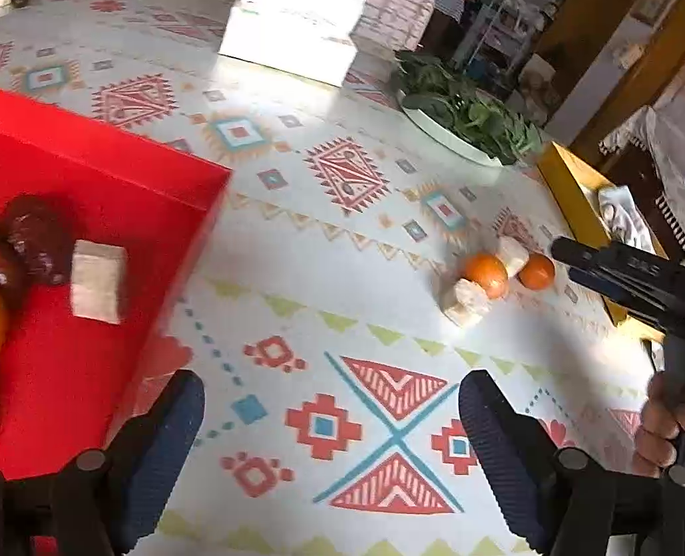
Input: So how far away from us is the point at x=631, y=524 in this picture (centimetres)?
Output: 5.6
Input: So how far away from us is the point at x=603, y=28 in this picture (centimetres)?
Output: 229.8
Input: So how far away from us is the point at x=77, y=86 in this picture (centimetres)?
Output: 25.1
